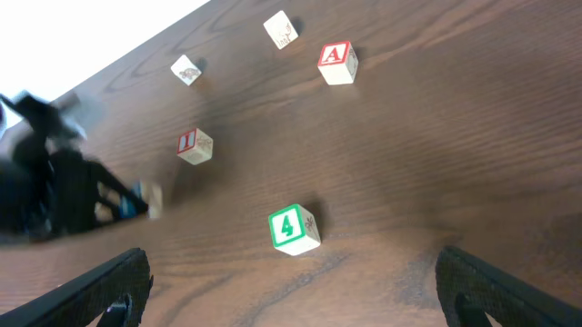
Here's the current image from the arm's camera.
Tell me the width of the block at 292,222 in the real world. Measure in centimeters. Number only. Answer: 3.7
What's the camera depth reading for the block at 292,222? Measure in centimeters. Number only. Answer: 23.7
